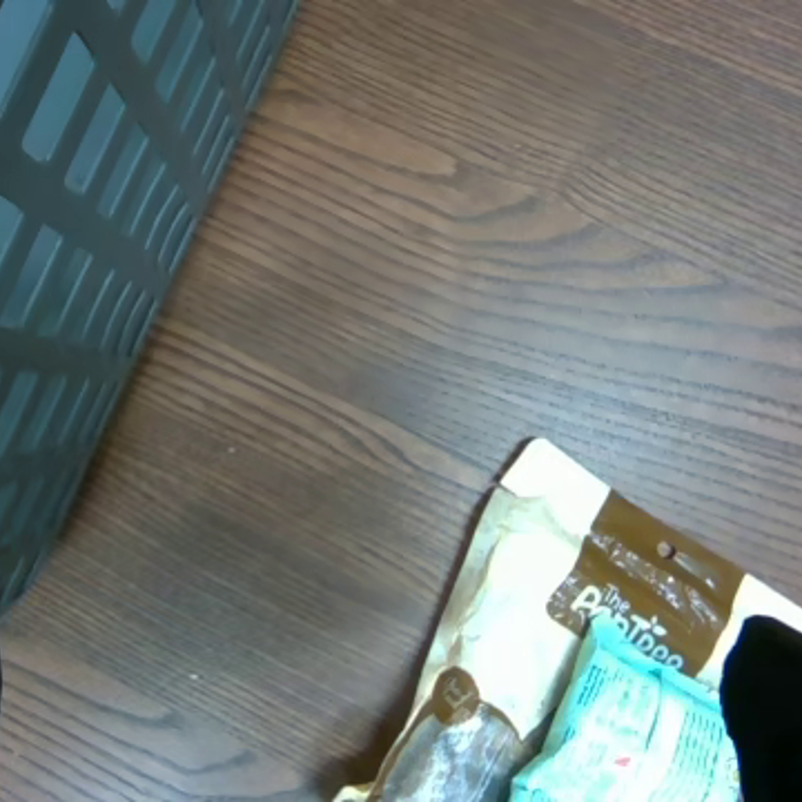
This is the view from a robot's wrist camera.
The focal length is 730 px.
Operator: Would a gripper starting at the left edge of the image have less or more risk of hitting the brown-and-cream snack bag at column 578, row 558 than one at the right edge?
Robot: Less.
Operator: To set a cup down right next to the brown-and-cream snack bag at column 578, row 558, which side of the image should it go on, right or left?
Robot: Right.
